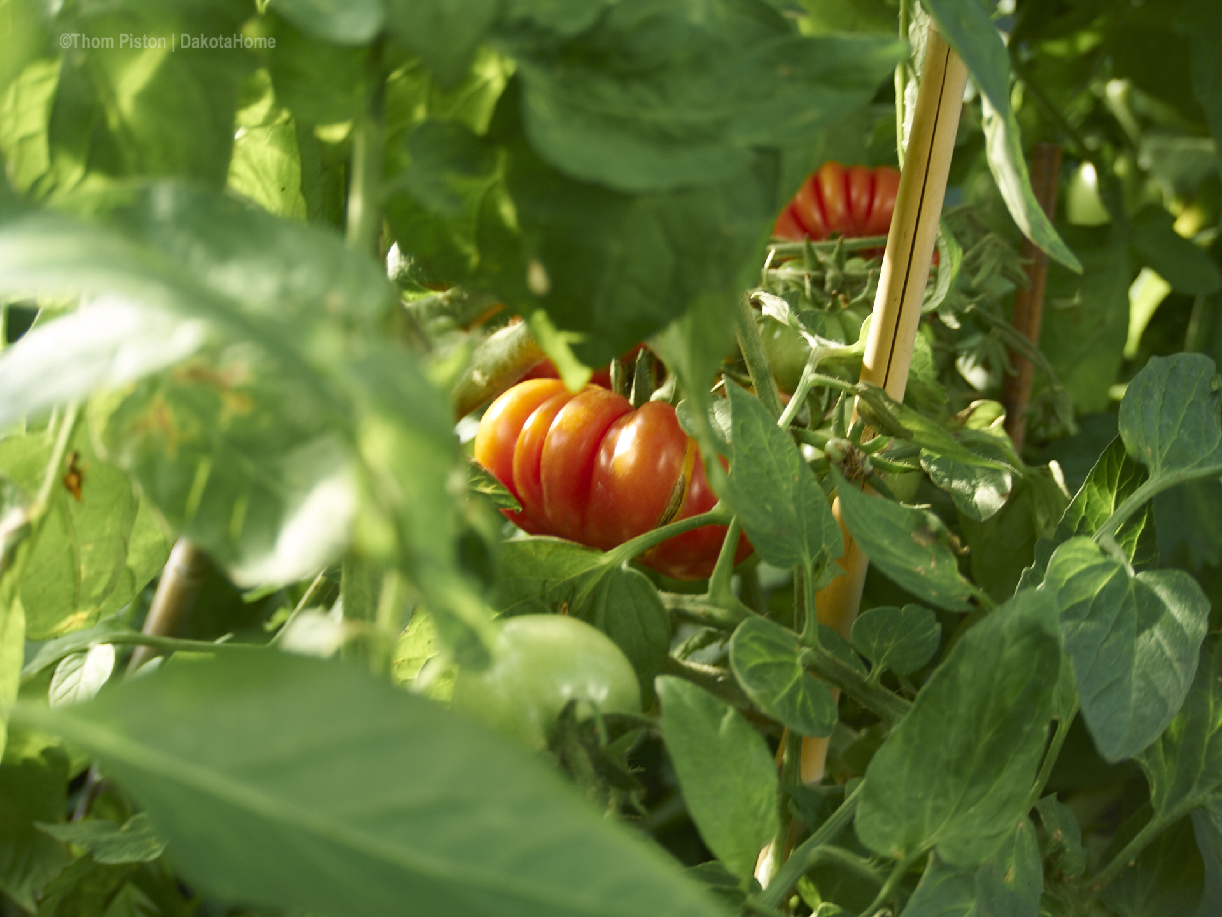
d(the dark brown stake at column 1030, row 295, the wooden stake at column 900, row 305) (millimetres): 290
distance from pixel column 574, row 597 to the green leaf at column 952, row 751 (millimetres): 163
the green leaf at column 952, row 751 camera distance (millimetres): 437
depth at the dark brown stake at column 1030, row 295 (millimetres): 818
